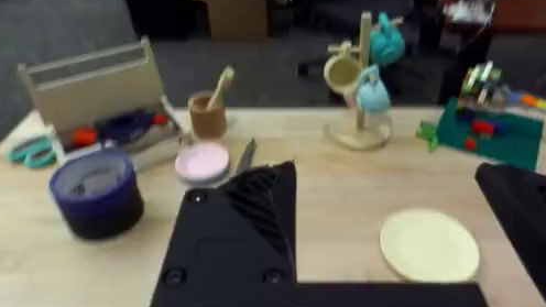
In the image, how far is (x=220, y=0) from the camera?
3.067 meters

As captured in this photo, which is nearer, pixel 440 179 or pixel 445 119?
pixel 440 179

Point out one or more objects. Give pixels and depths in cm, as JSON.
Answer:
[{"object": "cream-yellow plate", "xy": [429, 245], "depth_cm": 48.7}]

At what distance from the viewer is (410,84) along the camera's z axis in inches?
99.92

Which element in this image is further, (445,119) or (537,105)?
(445,119)

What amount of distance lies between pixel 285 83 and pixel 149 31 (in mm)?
1341

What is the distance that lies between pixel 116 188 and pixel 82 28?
11.776 ft

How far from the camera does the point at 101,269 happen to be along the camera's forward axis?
48.9 centimetres

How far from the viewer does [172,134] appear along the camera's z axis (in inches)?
25.57

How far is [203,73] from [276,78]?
1.702ft

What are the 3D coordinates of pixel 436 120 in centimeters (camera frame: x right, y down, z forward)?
(29.1, -5.9, 69.6)

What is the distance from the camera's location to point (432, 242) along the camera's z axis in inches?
19.33

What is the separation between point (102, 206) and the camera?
0.493m

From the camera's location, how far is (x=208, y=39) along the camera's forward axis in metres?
3.269

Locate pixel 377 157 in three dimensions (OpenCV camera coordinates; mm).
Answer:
(165, 7, 627)

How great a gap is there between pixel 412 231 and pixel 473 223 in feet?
0.276

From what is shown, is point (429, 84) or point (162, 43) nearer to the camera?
point (429, 84)

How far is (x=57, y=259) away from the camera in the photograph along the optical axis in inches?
19.85
